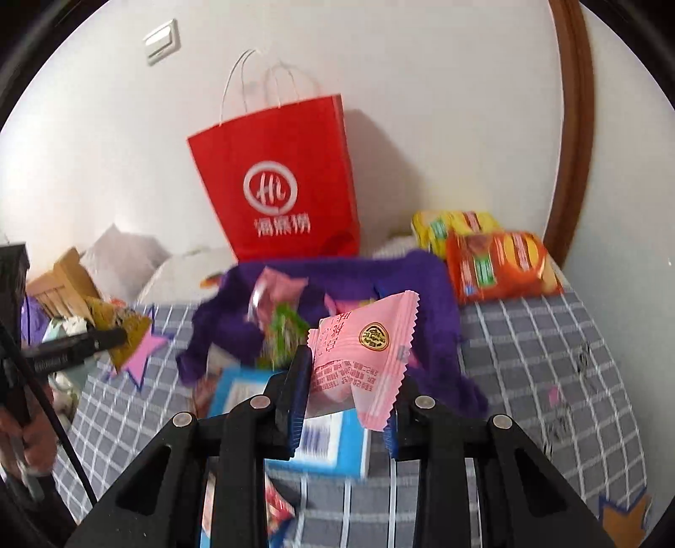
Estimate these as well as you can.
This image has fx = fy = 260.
how far is it the surface at 448,270 to the pink packet located at 363,362
Answer in m. A rough figure will do.
The 3D distance between the surface at 448,270 and the pink packet located at 363,362 comes to 0.30 m.
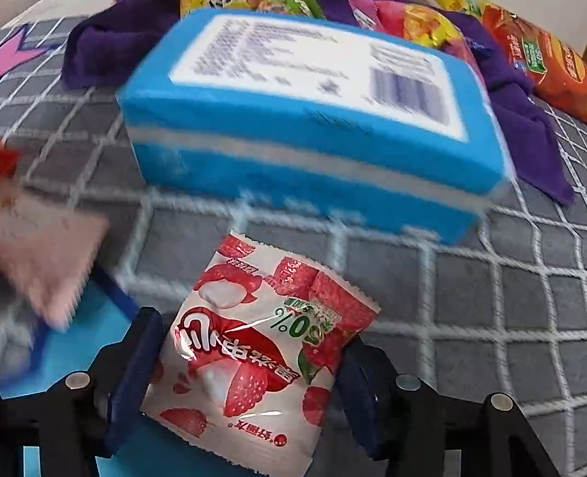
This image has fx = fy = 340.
how far is it the strawberry pouch located at 264,350 to the surface at 473,37
Answer in m. A rough figure will do.
The 3D distance between the strawberry pouch located at 264,350 and the surface at 473,37 comes to 0.35 m.
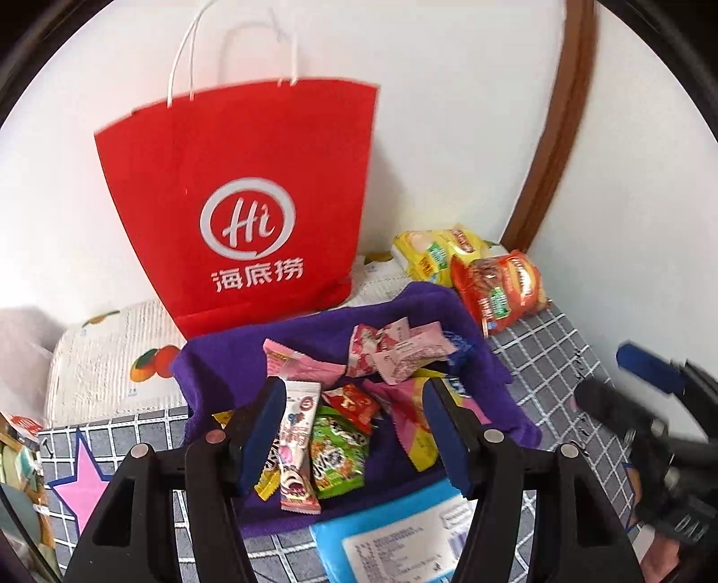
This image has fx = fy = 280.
how far is it the surface at 208,291 to the red paper shopping bag located at 251,201
Answer in m. A rough figure will do.
The 3D distance between the surface at 208,291 and the red paper shopping bag located at 251,201 comes to 0.11 m.
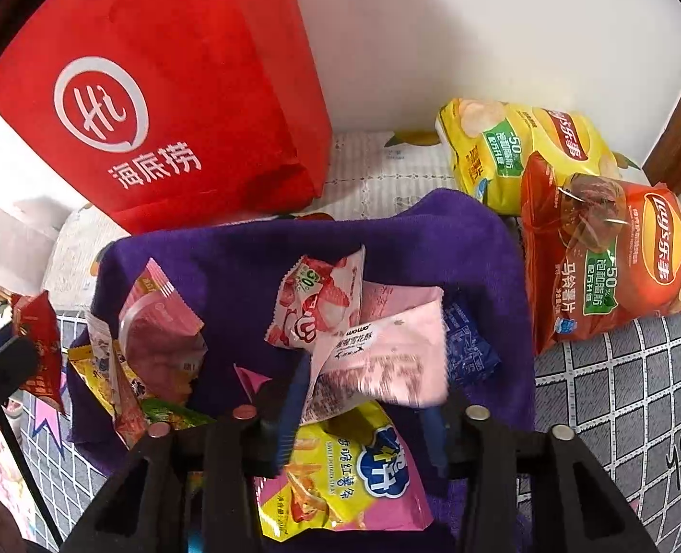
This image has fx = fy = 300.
how far is it the yellow-and-pink sweet potato stick bag located at 346,478 to the purple towel located at 240,252
Answer in m. A rough figure will do.
The 3D distance between the yellow-and-pink sweet potato stick bag located at 346,478 and the purple towel located at 240,252 comes to 0.16 m.
